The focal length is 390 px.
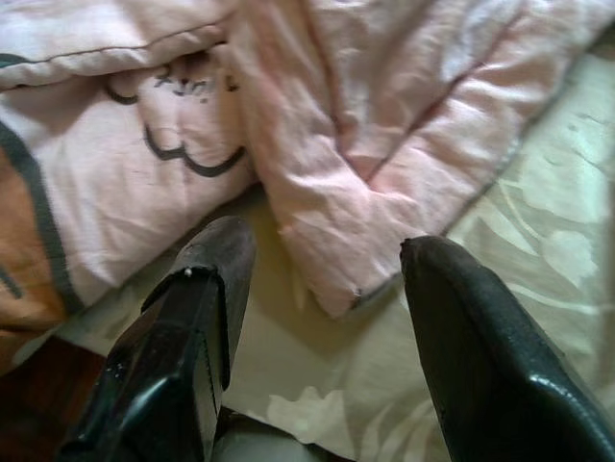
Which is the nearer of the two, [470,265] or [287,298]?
[470,265]

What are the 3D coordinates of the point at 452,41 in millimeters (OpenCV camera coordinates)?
(73, -91, 182)

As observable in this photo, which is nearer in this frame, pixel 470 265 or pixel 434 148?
pixel 470 265

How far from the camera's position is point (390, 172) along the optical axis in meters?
0.190

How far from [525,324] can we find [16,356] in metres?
0.243

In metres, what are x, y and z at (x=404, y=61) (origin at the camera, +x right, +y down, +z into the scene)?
(0.047, -0.078, 0.174)

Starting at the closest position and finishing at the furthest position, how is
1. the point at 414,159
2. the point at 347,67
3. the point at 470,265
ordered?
the point at 470,265
the point at 347,67
the point at 414,159

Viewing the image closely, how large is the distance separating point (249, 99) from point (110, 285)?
0.114m

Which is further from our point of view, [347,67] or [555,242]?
[555,242]

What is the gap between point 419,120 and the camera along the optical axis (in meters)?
0.195

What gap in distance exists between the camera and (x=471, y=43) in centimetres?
18.8

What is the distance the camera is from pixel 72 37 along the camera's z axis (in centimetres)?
18.8

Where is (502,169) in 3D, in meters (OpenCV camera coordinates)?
(0.113, -0.034, 0.214)

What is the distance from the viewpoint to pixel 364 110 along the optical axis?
0.580 ft

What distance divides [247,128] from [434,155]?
0.096 m

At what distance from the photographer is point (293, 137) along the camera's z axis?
6.59 inches

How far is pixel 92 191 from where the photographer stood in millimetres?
184

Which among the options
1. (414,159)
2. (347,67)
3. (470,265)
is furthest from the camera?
(414,159)

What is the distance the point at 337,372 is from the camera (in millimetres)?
205

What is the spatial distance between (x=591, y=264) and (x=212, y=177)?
201 mm

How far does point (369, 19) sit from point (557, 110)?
0.139 meters

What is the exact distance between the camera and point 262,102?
0.165 m

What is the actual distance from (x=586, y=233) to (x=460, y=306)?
0.607ft
